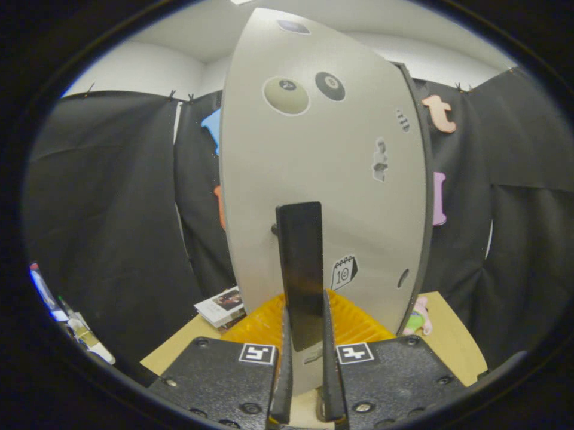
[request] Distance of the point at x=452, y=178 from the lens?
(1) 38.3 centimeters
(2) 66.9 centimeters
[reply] 2
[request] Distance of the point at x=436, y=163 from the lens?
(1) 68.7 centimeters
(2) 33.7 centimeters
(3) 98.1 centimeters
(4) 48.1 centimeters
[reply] 1
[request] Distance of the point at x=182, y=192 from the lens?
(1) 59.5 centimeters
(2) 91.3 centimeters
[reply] 2
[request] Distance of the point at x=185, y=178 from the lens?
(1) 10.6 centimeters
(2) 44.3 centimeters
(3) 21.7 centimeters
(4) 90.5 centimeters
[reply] 4
